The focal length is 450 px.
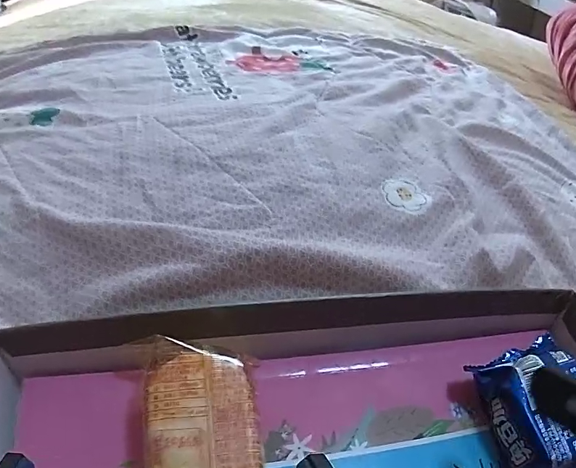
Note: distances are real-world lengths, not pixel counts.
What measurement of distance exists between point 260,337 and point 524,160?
347 millimetres

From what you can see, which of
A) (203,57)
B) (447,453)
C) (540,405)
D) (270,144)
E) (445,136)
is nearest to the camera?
(540,405)

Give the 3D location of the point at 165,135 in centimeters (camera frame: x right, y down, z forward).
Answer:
(-8.4, -7.3, 31.1)

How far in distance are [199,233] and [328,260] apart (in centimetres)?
6.7

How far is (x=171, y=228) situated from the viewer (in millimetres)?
227

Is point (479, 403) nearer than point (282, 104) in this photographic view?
Yes

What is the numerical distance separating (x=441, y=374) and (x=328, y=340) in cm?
6.0

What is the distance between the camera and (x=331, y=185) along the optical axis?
288 mm

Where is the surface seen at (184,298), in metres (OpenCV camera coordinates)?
(-0.049, 0.030, 0.206)

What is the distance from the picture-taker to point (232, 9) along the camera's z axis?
0.78m

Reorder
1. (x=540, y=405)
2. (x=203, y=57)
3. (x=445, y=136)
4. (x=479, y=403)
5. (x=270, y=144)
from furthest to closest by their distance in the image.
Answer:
(x=203, y=57), (x=445, y=136), (x=270, y=144), (x=479, y=403), (x=540, y=405)

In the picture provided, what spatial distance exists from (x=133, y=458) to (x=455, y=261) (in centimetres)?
20.4

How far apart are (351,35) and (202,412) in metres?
0.64

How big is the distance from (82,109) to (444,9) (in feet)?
8.46

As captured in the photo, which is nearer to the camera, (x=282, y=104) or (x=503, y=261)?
(x=503, y=261)

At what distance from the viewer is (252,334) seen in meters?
0.18

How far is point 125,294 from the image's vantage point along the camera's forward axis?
0.659 feet

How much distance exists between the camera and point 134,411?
0.523 ft

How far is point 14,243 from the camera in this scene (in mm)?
214

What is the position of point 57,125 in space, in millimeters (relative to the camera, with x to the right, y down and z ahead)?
(-173, -94, 316)

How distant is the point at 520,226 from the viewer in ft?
1.00

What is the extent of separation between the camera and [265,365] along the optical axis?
7.35 inches

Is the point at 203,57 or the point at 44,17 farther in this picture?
the point at 44,17
